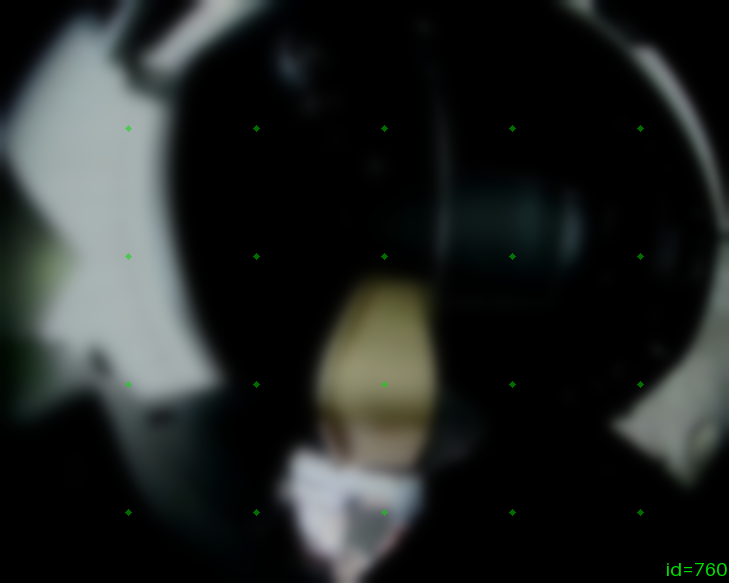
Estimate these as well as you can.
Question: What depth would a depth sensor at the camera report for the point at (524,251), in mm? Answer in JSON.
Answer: {"value_mm": 308}

